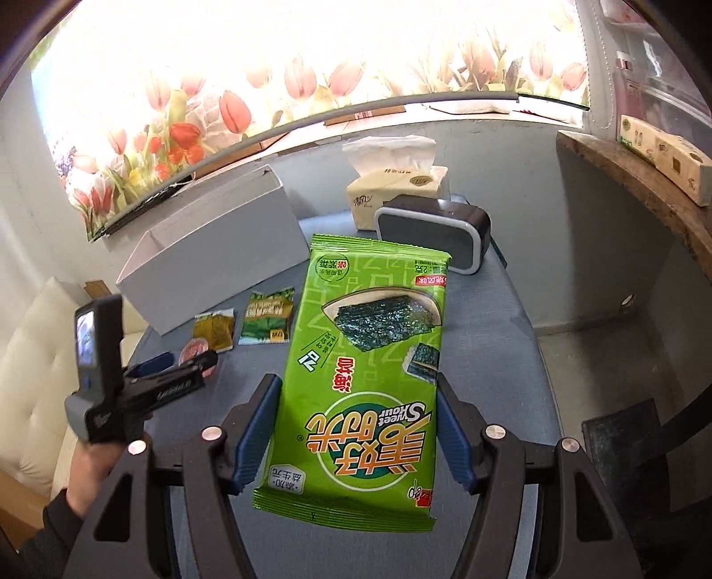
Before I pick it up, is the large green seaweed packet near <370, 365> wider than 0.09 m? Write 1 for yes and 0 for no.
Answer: 0
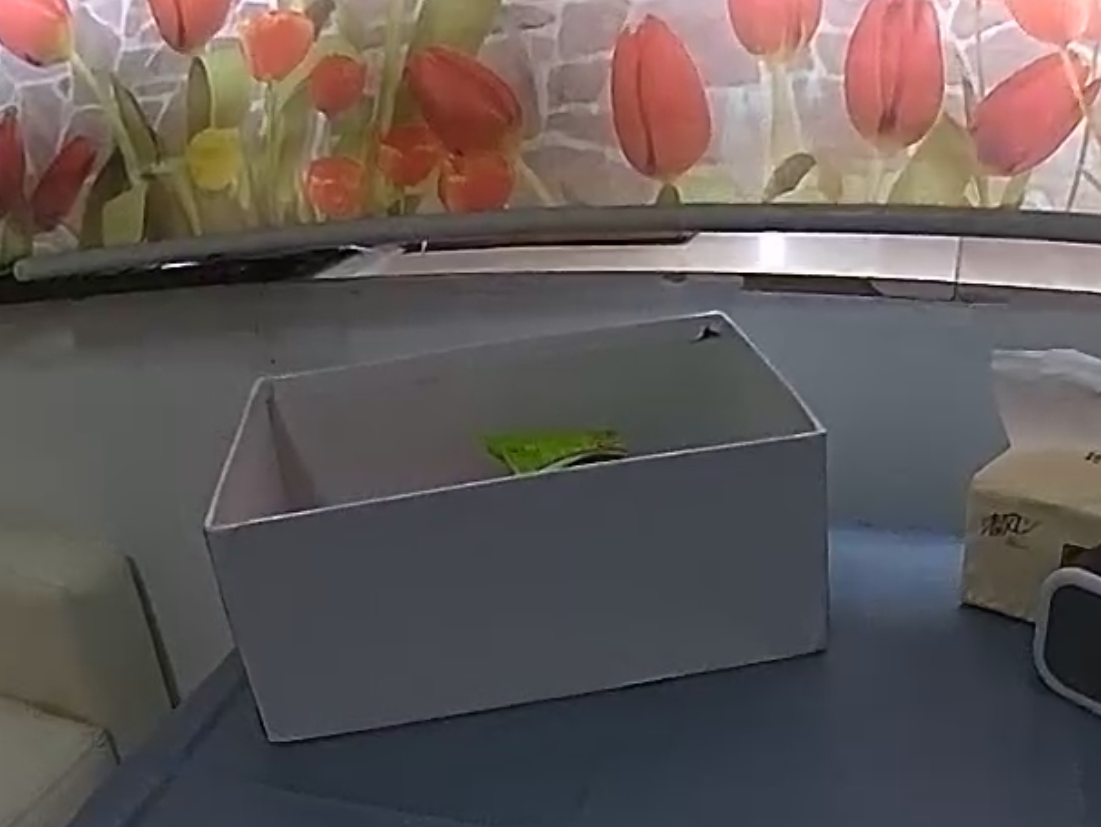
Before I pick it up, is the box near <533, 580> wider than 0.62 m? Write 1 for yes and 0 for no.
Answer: 0
